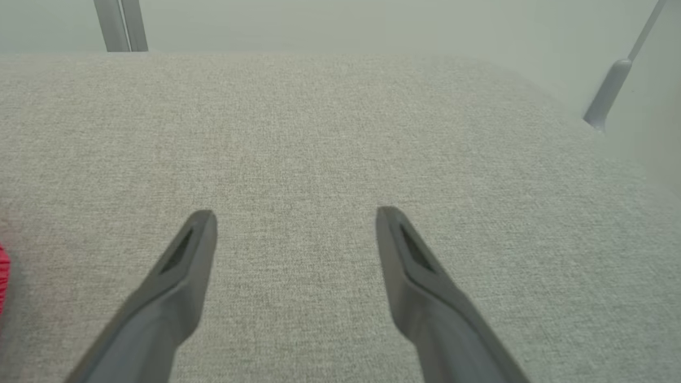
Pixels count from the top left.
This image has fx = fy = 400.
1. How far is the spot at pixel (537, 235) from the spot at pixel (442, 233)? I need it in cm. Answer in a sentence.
It comes to 5.7 centimetres.
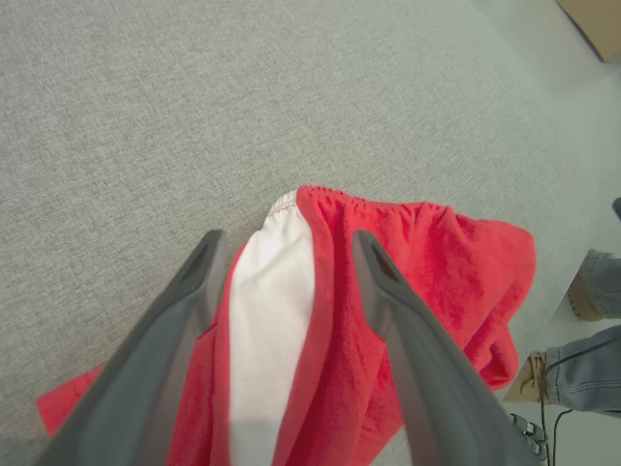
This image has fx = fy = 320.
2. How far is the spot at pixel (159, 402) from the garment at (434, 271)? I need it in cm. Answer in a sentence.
It comes to 12.1 centimetres.
